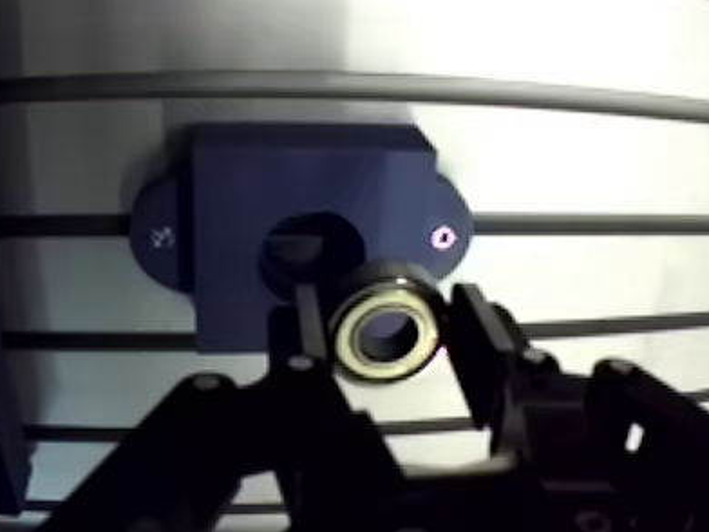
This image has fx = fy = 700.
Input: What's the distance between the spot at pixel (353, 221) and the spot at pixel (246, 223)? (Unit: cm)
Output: ~3.3 centimeters
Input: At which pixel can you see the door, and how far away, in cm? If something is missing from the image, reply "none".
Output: none
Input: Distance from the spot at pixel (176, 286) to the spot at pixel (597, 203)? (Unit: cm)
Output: ~16.2 centimeters
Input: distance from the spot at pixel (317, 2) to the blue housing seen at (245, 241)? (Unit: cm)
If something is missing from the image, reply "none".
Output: ~7.8 centimeters
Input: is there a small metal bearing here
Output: Yes
